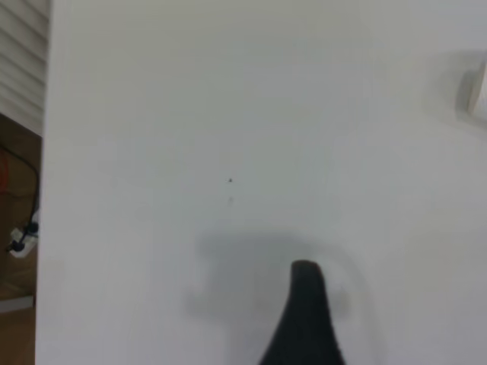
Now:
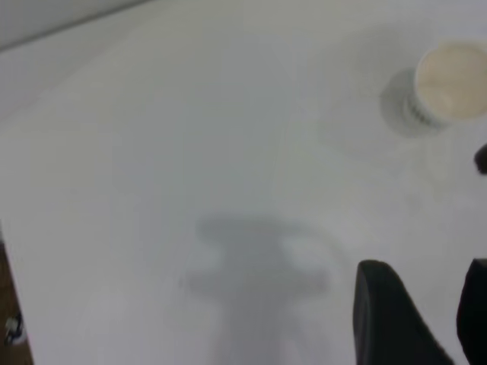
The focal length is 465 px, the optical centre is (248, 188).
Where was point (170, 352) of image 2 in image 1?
[200, 255]
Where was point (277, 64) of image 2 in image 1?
out of view
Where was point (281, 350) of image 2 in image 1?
[327, 287]
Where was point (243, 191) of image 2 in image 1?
[328, 99]
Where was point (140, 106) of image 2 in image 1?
out of view
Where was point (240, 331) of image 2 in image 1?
[284, 253]
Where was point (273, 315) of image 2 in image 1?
[327, 245]
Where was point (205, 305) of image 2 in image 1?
[252, 214]
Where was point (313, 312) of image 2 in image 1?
[375, 253]
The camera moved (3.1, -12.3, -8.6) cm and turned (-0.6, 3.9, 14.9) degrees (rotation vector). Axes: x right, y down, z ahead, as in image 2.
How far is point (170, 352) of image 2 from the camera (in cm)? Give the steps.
In image 1: (200, 255)
Lens distortion: small
Without the rotation = (200, 255) rotated by (0.6, -3.9, -14.9) degrees = (187, 265)
Shift in y = 265 - 352 = -87 px
Pixels from centre = 265 - 188 = 77 px
Depth = (focal length × move down - pixels from centre × move ahead) / shift = (465 × (-12.3) - 77 × (-8.6)) / (-87) = (-5719.5 - (-662.2)) / (-87) = -5057.3 / (-87) = 58.1 cm
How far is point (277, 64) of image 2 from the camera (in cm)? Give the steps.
In image 1: out of view, so can't triangulate
Estimated depth ≈ 62.7 cm
